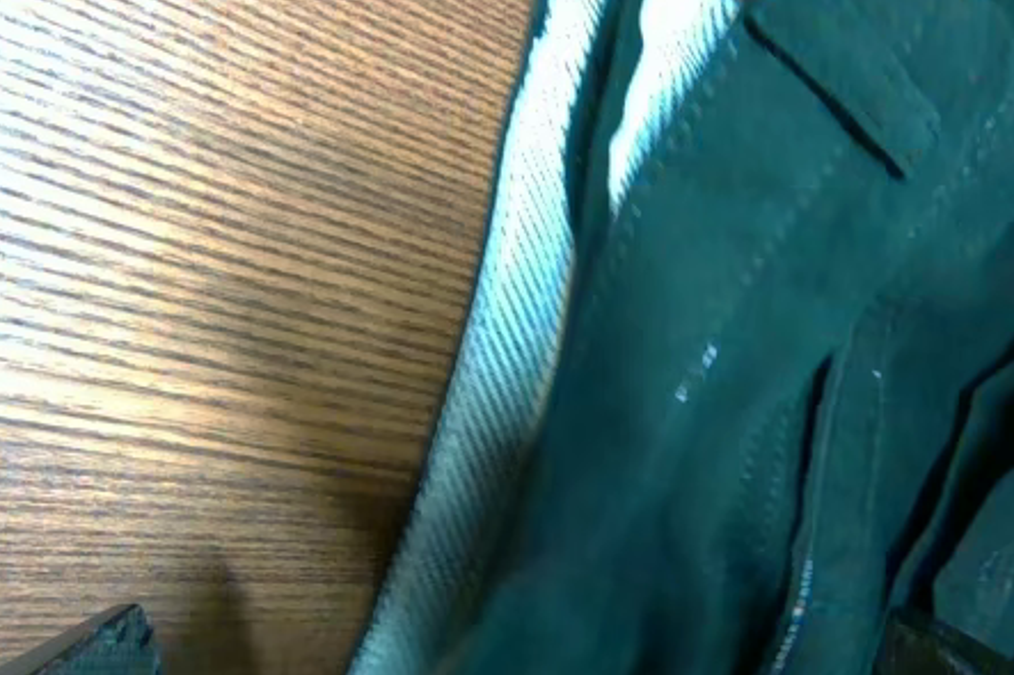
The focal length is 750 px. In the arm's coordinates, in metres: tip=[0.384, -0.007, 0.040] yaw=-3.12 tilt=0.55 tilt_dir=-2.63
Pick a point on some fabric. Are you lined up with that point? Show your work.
Fabric: pixel (898, 401)
Where the gripper would land: (380, 502)
Offset right in the picture: about 0.147 m
Offset up in the picture: about 0.005 m
Picture right, in the arm's axes = (cos(yaw), sin(yaw)) = (cos(-3.12), sin(-3.12)) = (-1.000, -0.022)
Picture up, in the arm's axes = (-sin(yaw), cos(yaw)) = (0.022, -1.000)
Move = offset right * picture right + offset up * picture up = 0.147 * (-1.000, -0.022) + 0.005 * (0.022, -1.000) = (-0.147, -0.008) m
New position = tip + move = (0.384, -0.007) + (-0.147, -0.008) = (0.237, -0.015) m
Distance to move = sqrt((-0.147)^2 + (-0.008)^2) = 0.147 m
Lined up (within 0.02 m)? 0.147 >= 0.02, so no
